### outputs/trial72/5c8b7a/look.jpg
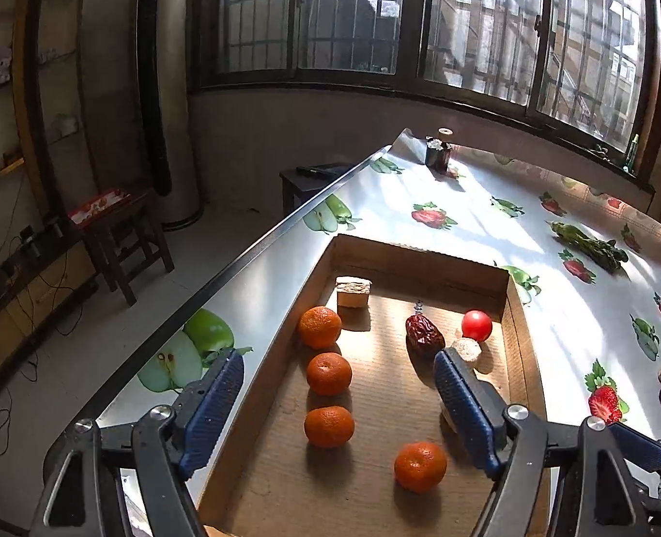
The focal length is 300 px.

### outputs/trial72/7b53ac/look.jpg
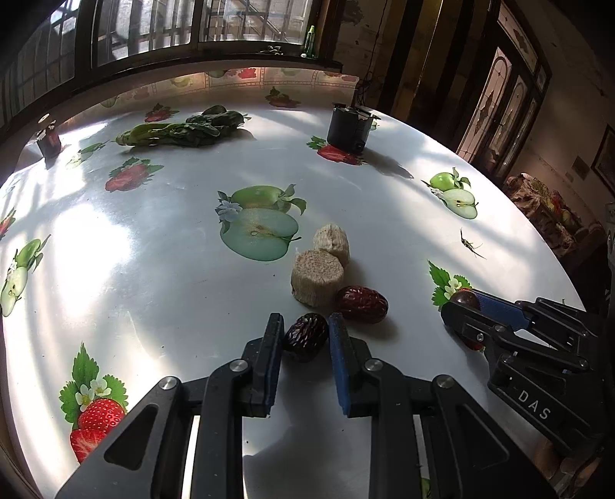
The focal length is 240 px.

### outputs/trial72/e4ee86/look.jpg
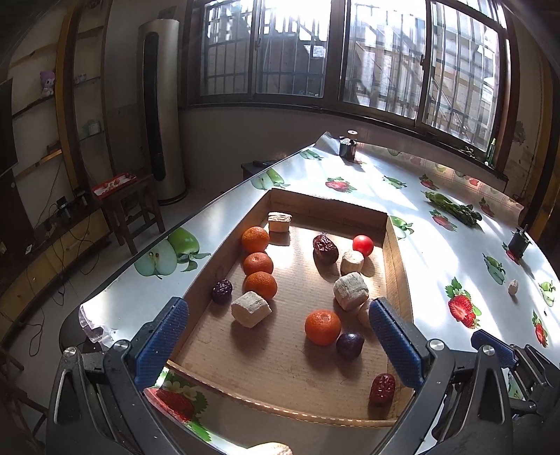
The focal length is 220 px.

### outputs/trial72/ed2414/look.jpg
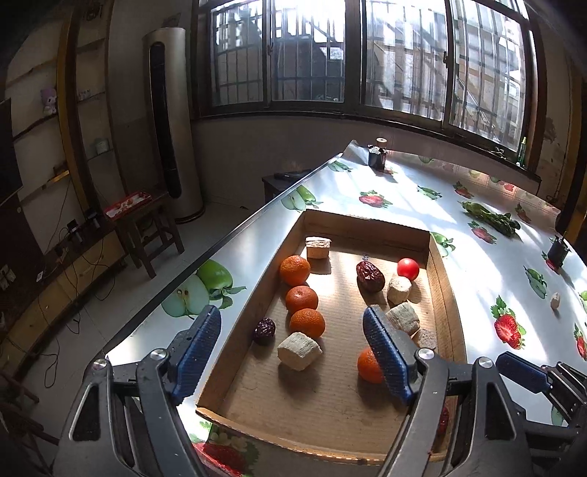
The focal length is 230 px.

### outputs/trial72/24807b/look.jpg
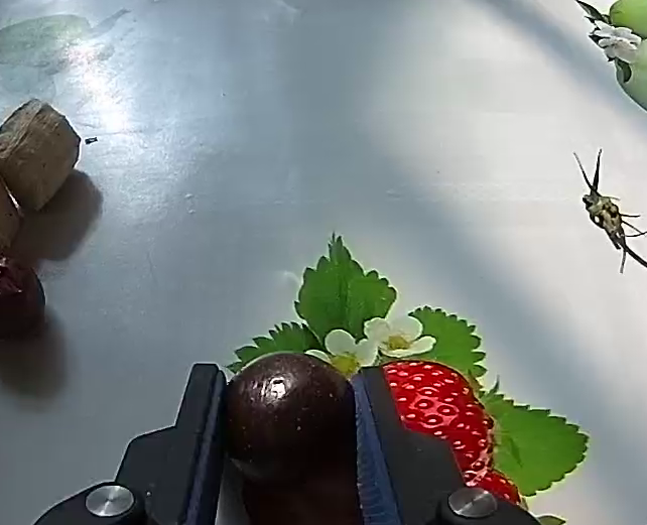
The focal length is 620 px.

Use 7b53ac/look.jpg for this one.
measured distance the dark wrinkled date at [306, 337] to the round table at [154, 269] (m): 0.11
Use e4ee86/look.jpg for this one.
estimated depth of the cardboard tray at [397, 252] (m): 0.25
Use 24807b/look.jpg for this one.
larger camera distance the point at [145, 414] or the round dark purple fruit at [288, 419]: point at [145, 414]
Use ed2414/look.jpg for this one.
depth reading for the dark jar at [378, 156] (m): 0.62
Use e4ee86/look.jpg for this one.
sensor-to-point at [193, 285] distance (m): 0.19
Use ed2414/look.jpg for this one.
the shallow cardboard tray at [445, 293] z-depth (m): 0.21
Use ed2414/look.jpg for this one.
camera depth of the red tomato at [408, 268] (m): 0.25
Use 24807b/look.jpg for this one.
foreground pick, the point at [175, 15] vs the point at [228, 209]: point at [228, 209]
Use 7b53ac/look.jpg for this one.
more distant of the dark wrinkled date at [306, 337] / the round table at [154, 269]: round table
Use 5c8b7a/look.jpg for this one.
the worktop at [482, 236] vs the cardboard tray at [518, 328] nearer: cardboard tray
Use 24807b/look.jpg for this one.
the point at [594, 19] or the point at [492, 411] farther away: point at [594, 19]
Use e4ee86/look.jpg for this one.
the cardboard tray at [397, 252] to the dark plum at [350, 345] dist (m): 0.14
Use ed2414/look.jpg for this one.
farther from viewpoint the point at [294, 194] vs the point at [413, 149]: point at [413, 149]
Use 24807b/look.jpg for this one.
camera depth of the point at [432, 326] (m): 0.14
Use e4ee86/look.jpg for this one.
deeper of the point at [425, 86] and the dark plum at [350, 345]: point at [425, 86]
